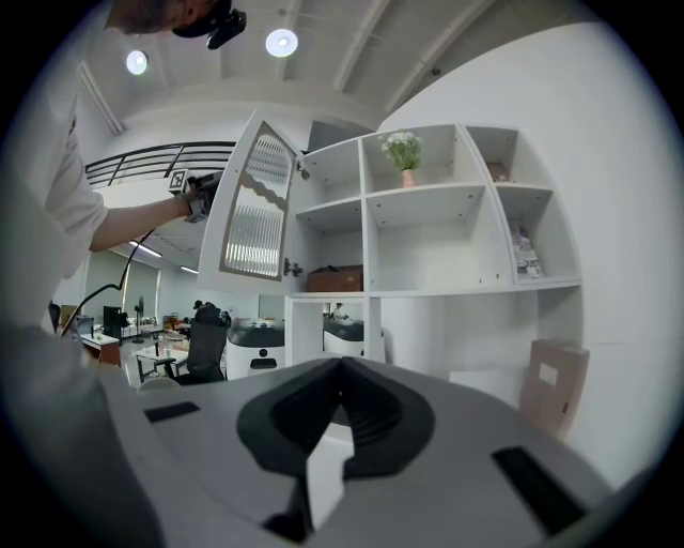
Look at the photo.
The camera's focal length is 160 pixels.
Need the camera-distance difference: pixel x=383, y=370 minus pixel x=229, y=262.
-0.265 meters.
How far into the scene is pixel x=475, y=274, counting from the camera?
0.510 meters.
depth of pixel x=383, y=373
0.083 meters.
